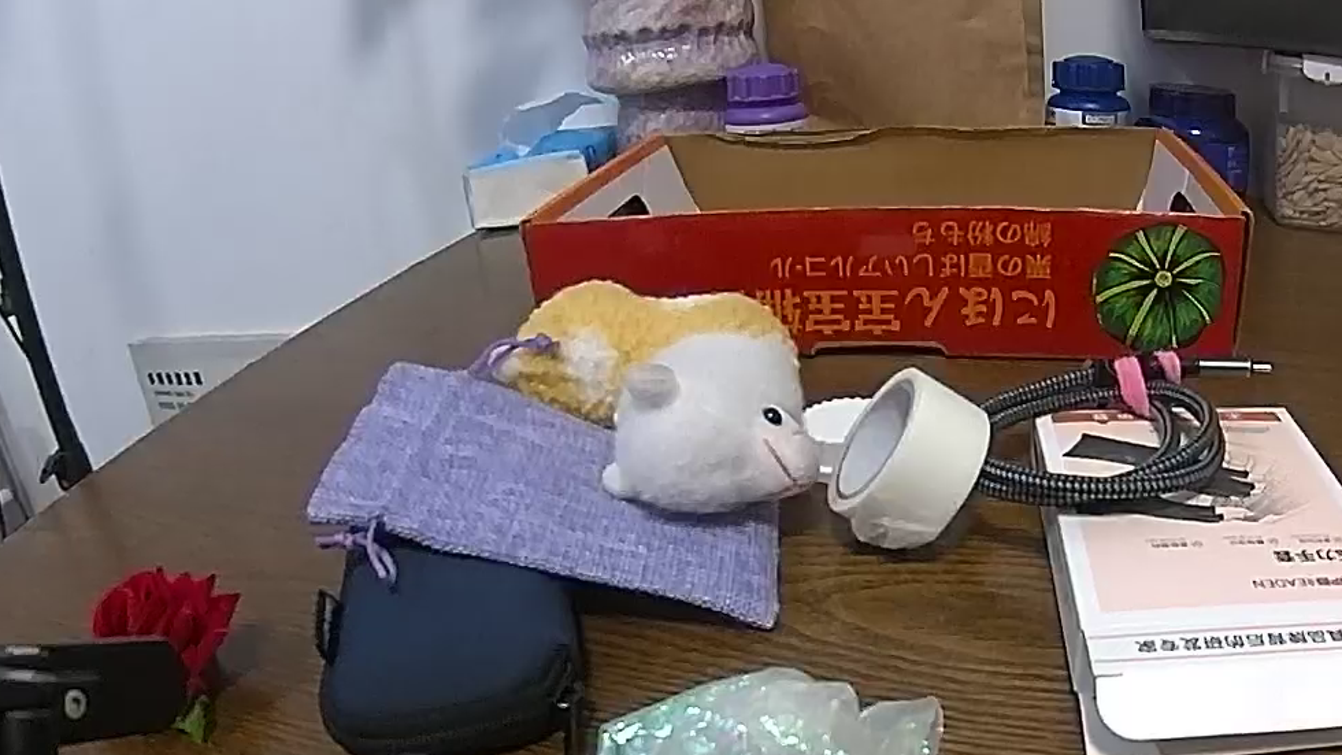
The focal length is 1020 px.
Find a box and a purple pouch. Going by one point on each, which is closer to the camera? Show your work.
Box: pixel (1005, 244), depth ≈ 41.2 cm
Purple pouch: pixel (451, 461), depth ≈ 30.2 cm
Depths: 30.2 < 41.2
Closer to the camera: purple pouch
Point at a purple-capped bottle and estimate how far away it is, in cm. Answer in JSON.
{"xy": [763, 89], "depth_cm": 67.8}
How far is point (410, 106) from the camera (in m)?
0.901
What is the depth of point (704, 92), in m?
0.708
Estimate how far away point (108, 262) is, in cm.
113.8
